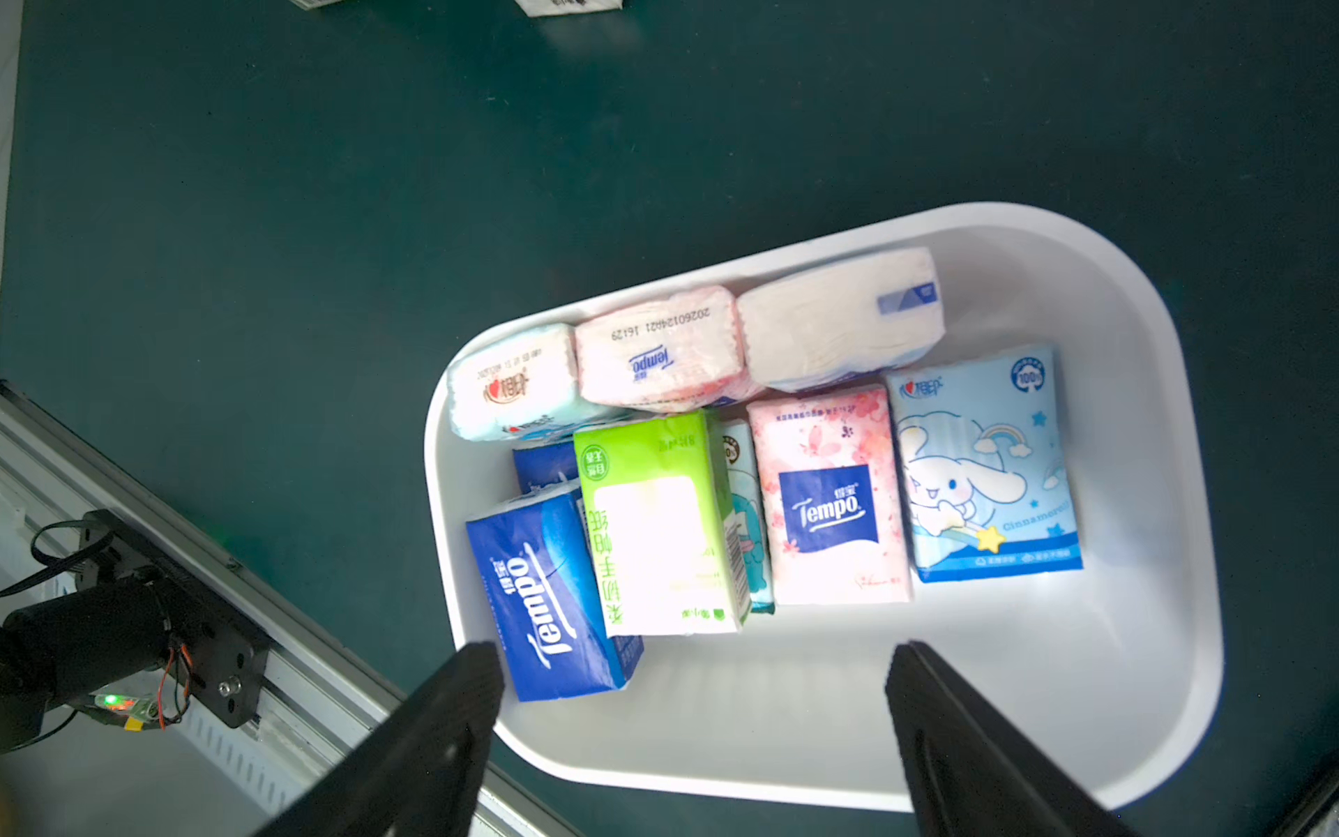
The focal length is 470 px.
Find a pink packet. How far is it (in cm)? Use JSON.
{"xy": [820, 437], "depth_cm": 17.8}
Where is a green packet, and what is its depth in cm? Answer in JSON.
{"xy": [671, 577], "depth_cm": 16.7}
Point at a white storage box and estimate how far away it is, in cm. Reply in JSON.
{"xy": [755, 713], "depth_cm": 19.4}
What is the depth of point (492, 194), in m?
0.253
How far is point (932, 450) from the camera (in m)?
0.168
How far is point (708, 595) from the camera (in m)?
0.164
